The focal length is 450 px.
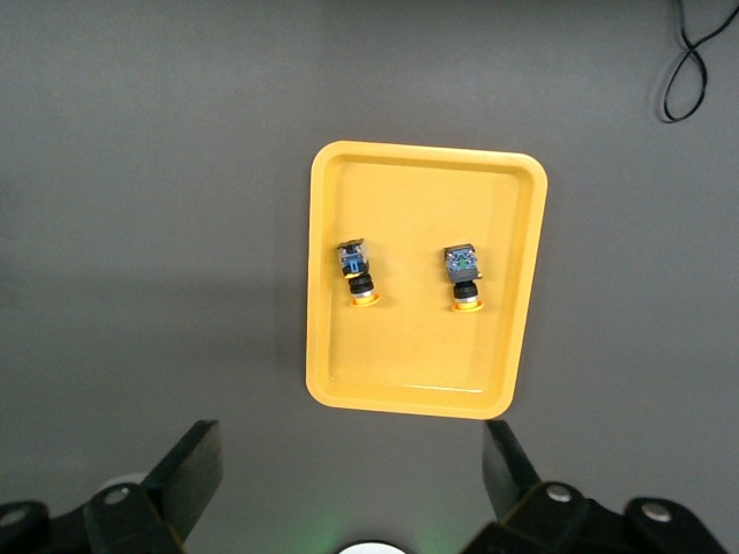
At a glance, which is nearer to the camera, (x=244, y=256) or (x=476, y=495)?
(x=244, y=256)

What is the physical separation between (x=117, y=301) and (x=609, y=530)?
63.4cm

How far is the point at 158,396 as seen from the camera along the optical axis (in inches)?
24.69

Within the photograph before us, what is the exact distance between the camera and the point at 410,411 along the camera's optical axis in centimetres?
57.9

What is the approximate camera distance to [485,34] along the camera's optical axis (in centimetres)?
48.1

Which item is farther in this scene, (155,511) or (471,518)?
(471,518)

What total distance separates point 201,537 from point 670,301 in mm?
749

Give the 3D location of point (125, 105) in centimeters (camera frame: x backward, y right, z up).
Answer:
(-52.7, -29.5, 20.6)

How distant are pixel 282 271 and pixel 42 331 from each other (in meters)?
0.356

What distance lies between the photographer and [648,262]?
0.533 meters

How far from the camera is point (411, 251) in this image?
548 mm

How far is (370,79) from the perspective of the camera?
0.501 m

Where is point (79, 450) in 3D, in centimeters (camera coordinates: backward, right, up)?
(-65.9, -43.8, -25.7)

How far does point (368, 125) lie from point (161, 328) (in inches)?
15.04

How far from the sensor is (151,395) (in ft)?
2.058

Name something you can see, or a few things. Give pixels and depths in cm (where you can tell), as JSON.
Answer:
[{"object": "loose black cable", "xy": [693, 64]}, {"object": "yellow tray", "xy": [422, 358], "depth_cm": 58.5}]

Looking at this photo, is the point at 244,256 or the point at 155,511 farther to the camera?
the point at 244,256

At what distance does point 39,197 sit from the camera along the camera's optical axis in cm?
56.4
